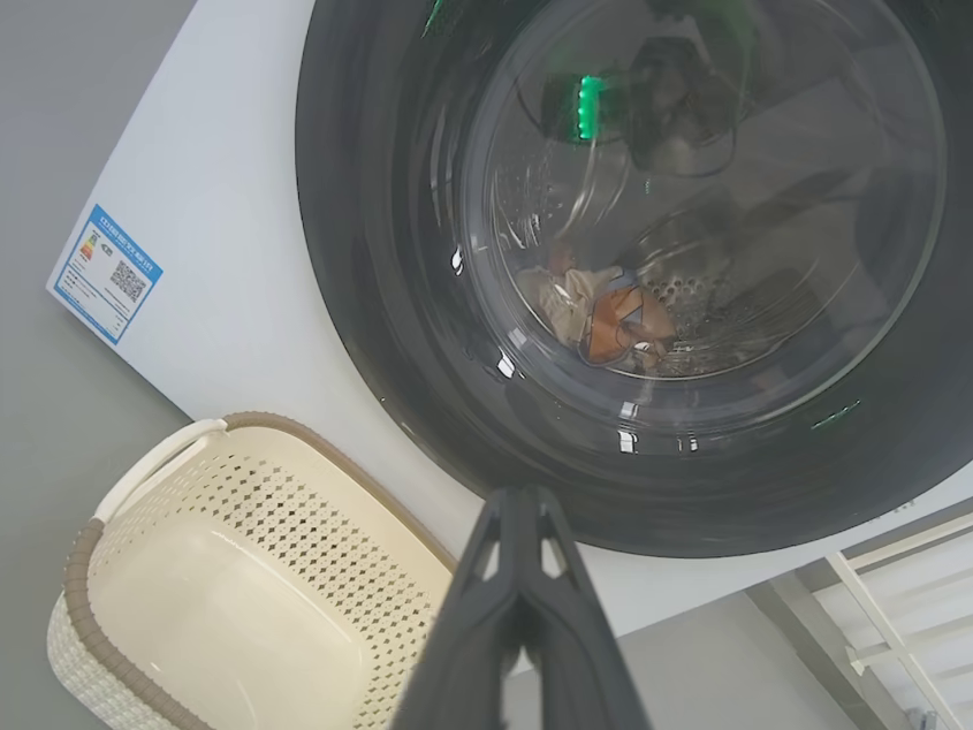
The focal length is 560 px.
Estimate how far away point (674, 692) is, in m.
0.975
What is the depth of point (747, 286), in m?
0.386
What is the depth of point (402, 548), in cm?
50.9
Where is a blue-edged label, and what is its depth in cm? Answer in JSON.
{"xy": [108, 274], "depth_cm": 43.9}
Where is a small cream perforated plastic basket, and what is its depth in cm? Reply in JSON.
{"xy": [257, 573], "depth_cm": 51.3}
